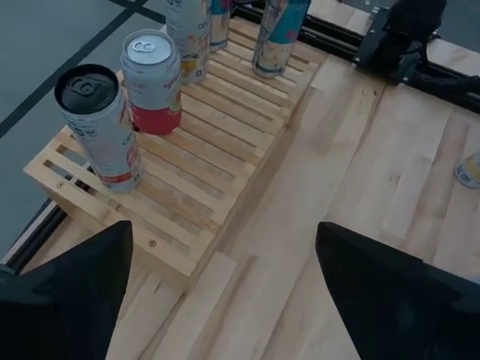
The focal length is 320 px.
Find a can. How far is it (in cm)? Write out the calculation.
Location: (88, 91)
Endpoints: (77, 140), (128, 117)
Size in pixels = √((128 − 77)² + (140 − 117)²) = 56 px
True size ≈ 5.1 cm
Depth = focal length × true size ÷ size in pixels = 320 × 5.1 ÷ 56 = 29.1 cm
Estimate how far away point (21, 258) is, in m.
0.516
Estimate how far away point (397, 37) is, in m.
0.657
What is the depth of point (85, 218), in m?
0.461
